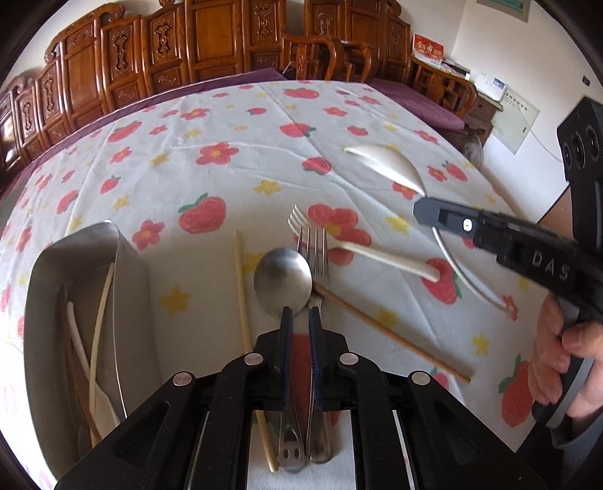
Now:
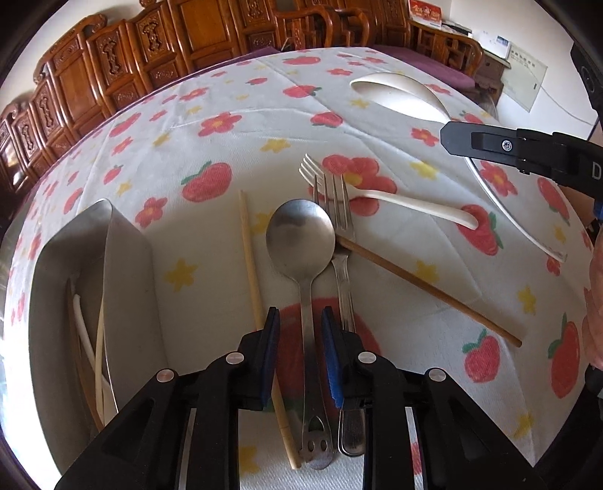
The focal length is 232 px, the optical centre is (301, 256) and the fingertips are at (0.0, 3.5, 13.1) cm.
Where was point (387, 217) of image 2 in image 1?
[359, 268]
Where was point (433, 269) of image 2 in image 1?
[393, 316]
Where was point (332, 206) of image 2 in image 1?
[312, 254]
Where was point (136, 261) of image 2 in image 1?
[136, 283]
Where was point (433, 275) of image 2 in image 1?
[392, 321]
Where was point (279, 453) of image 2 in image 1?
[257, 459]
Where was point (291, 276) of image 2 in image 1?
[273, 313]
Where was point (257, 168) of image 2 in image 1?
[249, 208]
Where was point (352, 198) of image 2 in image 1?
[330, 249]
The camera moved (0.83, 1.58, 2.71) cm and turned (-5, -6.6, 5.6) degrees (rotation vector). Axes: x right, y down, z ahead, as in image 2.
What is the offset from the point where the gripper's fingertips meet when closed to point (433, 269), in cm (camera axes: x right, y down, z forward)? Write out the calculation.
Match in image 1: (393, 316)
Lens distortion: too large to triangulate
Depth by eye: about 13.8 cm
Right of the camera: about 8.9 cm
Down from the camera: about 0.9 cm
From the fingertips = (right, down, depth) - fingertips = (8.9, 0.9, 13.8) - (0.0, 3.5, 13.1) = (8.9, -2.6, 0.7) cm
Between the fingers? no
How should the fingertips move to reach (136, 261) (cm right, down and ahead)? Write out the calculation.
Match in image 1: (136, 283)
Lens distortion: large, but it has little effect on this depth
Corrected for the turn = (136, 283) rotated by (5, 6.6, -5.6) degrees = (177, 275)
Shift in x = 177 - 136 = 41 px
Pixels from centre = 177 - 301 = -124 px
Depth = (focal length * move right - pixels from centre * move ahead) / shift = (232 * 0.83 - (-124) * 2.71) / 41 = (192.56 - (-336.04)) / 41 = 528.6 / 41 = 12.9 cm
Right of the camera: about -11.2 cm
Down from the camera: about 0.3 cm
From the fingertips = (right, down, depth) - fingertips = (-11.2, 0.3, 12.9) - (0.0, 3.5, 13.1) = (-11.2, -3.2, -0.2) cm
Between the fingers? no
